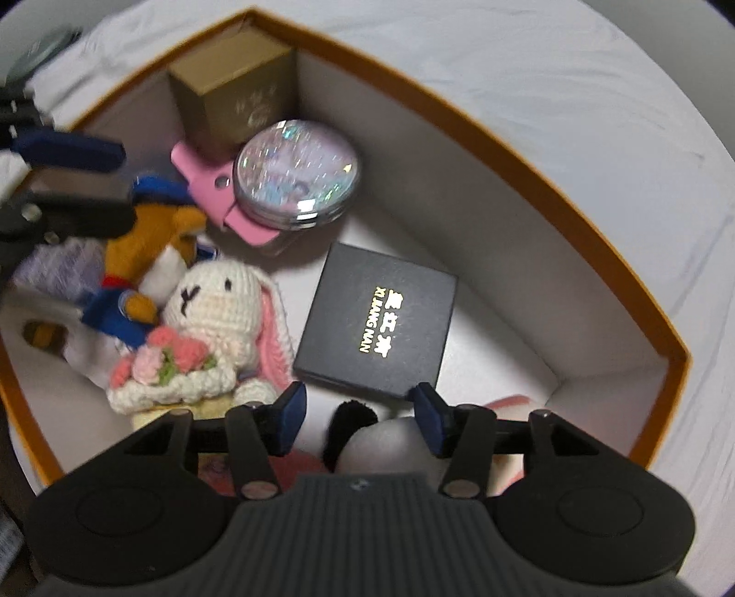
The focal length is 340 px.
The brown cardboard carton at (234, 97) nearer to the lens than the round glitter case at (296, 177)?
Yes
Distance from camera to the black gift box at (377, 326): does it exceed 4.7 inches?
Yes
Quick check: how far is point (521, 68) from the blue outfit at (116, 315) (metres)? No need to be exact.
Roughly 0.41 metres
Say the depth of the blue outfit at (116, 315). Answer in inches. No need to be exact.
Roughly 5 inches
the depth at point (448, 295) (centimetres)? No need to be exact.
Roughly 17 centimetres
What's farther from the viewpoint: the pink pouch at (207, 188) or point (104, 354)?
The pink pouch at (207, 188)
